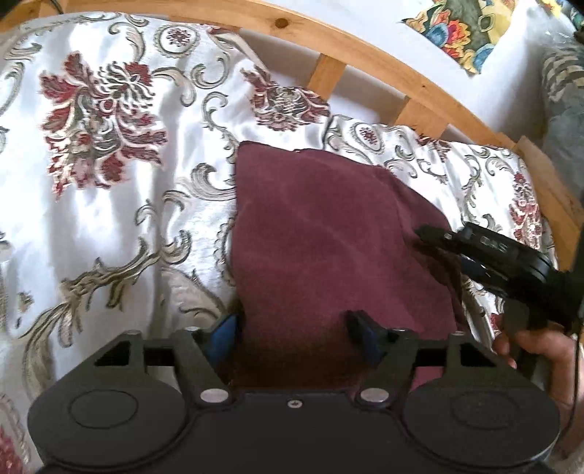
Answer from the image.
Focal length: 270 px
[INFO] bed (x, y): (110,219)
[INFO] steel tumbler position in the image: Not in the image.
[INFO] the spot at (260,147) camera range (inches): 10
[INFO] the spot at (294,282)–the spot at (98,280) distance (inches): 5
